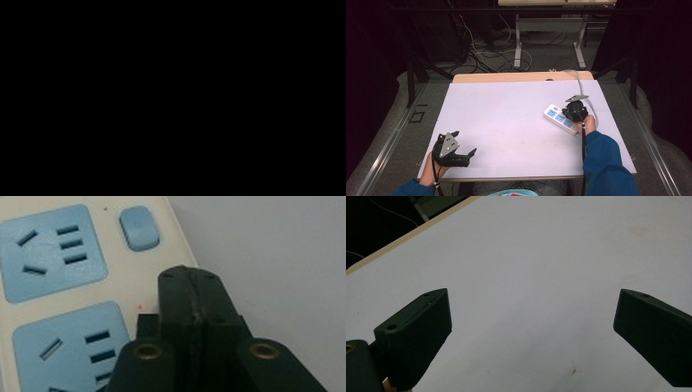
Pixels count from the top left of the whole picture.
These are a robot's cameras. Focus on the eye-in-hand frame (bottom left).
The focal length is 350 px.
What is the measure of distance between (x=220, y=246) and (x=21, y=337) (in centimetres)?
9.7

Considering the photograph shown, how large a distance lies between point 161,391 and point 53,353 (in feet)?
0.180

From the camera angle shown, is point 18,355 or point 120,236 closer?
point 18,355

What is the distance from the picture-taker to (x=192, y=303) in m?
0.084

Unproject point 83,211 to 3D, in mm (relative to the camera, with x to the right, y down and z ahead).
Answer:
(-34, -31, 128)

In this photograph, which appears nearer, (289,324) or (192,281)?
(192,281)

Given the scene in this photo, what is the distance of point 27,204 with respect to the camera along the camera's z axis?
0.127 meters

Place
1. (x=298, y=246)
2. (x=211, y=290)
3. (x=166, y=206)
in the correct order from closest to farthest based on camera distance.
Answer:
(x=211, y=290), (x=166, y=206), (x=298, y=246)

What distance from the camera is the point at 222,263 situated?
15.9cm

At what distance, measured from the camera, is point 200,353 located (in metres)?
0.079

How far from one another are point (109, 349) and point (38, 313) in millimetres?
26

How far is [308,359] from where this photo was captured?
0.471ft

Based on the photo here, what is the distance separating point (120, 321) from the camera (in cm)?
11.1

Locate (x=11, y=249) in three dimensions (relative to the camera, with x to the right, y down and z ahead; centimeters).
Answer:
(-5.6, -1.6, 11.8)

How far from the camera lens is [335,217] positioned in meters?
0.178

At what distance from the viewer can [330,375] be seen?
142 millimetres

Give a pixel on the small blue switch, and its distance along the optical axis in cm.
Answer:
[139,228], 12.5 cm

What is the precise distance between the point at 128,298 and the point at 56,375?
0.032 meters
